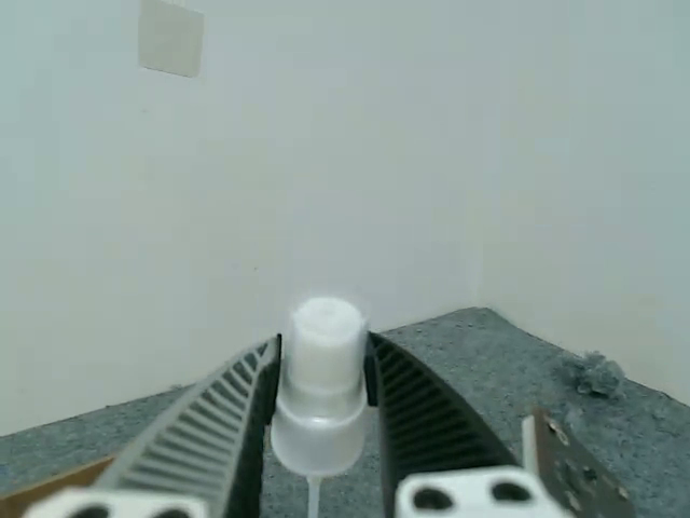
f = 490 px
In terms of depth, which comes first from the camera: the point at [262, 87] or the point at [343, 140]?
the point at [262, 87]

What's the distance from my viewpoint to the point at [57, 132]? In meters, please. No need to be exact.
0.42 metres

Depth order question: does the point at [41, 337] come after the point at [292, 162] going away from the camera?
nope

